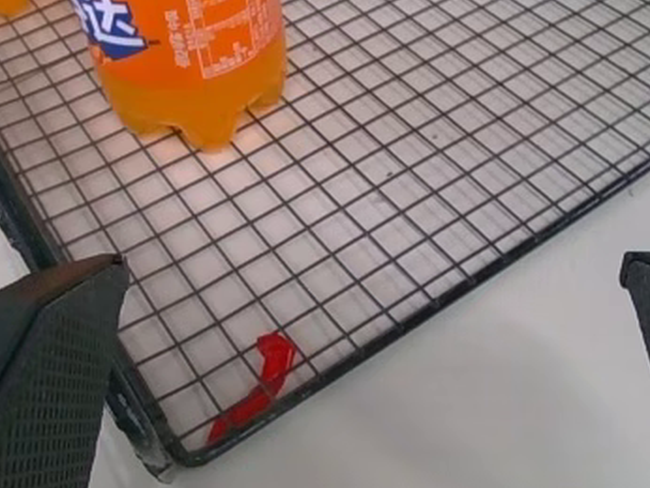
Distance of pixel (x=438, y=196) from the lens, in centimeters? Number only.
22.7
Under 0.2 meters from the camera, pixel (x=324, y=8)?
No.
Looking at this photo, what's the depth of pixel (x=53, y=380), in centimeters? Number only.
7.8
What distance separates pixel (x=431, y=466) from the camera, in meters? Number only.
0.177
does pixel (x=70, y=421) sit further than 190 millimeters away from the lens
No.
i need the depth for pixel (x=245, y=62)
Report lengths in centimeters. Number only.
22.2
